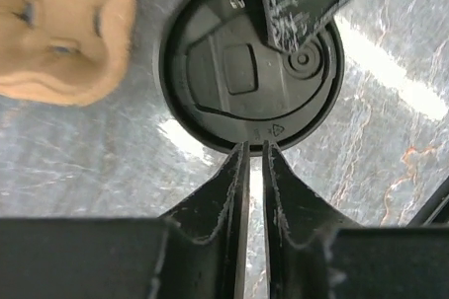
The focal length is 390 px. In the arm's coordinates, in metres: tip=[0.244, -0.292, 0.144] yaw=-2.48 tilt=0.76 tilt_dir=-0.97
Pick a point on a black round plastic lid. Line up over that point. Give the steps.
Black round plastic lid: at (235, 90)
Spot straight below the gripper: (252, 137)
Error right in the image ≈ -0.007 m
Error up in the image ≈ 0.022 m
Image right, in the arm's axes = (cos(yaw), sin(yaw)) = (cos(-2.48), sin(-2.48)) = (-0.789, -0.614)
Image up, in the arm's axes = (-sin(yaw), cos(yaw)) = (0.614, -0.789)
Move = error right × image right + error up × image up = -0.007 × (-0.789, -0.614) + 0.022 × (0.614, -0.789) = (0.019, -0.013) m
Goal = tip + move = (0.244, -0.292) + (0.019, -0.013) = (0.263, -0.305) m
Distance to move = √(0.019² + (-0.013)²) = 0.023 m
Already lined up (within 0.02 m)? 0.023 ≥ 0.02, so no
